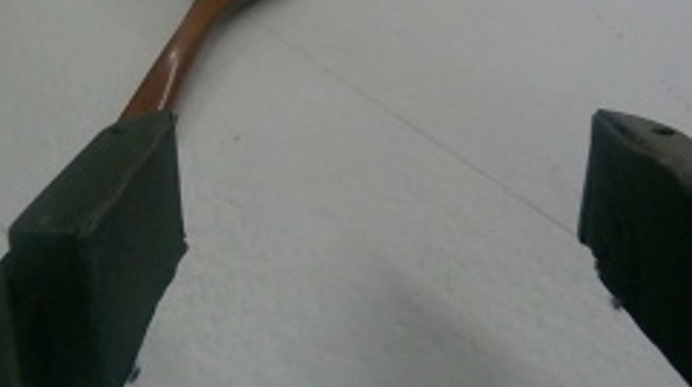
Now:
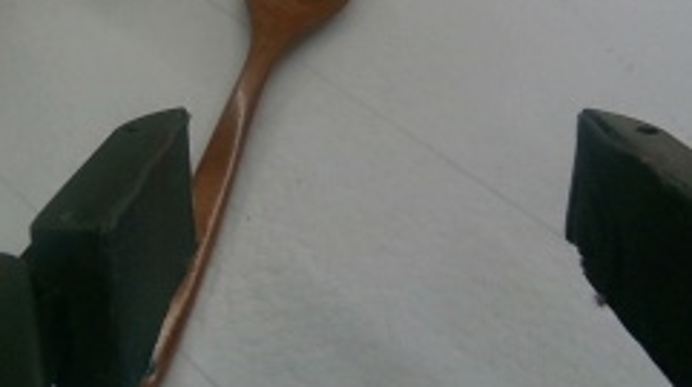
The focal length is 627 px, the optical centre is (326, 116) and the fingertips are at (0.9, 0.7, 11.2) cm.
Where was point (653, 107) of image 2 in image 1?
[647, 75]
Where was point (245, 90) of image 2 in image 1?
[182, 40]
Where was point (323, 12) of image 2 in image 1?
out of view
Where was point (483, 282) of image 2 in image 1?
[438, 253]
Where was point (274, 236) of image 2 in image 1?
[201, 195]
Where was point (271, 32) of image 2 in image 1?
out of view
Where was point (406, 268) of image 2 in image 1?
[348, 234]
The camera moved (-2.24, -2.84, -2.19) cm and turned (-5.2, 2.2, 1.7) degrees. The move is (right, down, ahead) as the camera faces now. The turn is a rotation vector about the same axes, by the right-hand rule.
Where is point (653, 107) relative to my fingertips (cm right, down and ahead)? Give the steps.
In image 1: (647, 75)
Lens distortion: small
Corrected for the turn = (647, 75) rotated by (5.2, -2.2, -1.7) degrees = (618, 10)
Parallax in y = 10 - 107 = -97 px
Pixels from centre = 10 - 116 = -106 px
Depth = (focal length · move down - pixels from centre · move ahead) / parallax = (627 · (-2.84) - (-106) · (-2.19)) / (-97) = (-1780.68 - 232.14) / (-97) = -2012.82 / (-97) = 20.8 cm
Right of the camera = (x - centre x) · depth / focal length = (653 - 326) · 20.8 / 627 = 10.8 cm
Down from the camera = (y - centre y) · depth / focal length = (107 - 116) · 20.8 / 627 = -0.3 cm
Offset = (right, down, depth) - fingertips = (10.8, -0.3, 20.8) - (0.9, 0.7, 11.2) = (9.9, -1.0, 9.6) cm
Between the fingers? no
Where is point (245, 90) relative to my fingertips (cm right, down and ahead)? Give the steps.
In image 1: (182, 40)
Lens distortion: small
Corrected for the turn = (182, 40) rotated by (5.2, -2.2, -1.7) degrees = (151, -15)
Parallax in y = -15 - 90 = -105 px
Pixels from centre = -15 - 116 = -131 px
Depth = (focal length · move down - pixels from centre · move ahead) / parallax = (627 · (-2.84) - (-131) · (-2.19)) / (-105) = (-1780.68 - 286.89) / (-105) = -2067.57 / (-105) = 19.7 cm
Right of the camera = (x - centre x) · depth / focal length = (245 - 326) · 19.7 / 627 = -2.5 cm
Down from the camera = (y - centre y) · depth / focal length = (90 - 116) · 19.7 / 627 = -0.8 cm
Offset = (right, down, depth) - fingertips = (-2.5, -0.8, 19.7) - (0.9, 0.7, 11.2) = (-3.4, -1.5, 8.5) cm
Between the fingers? no
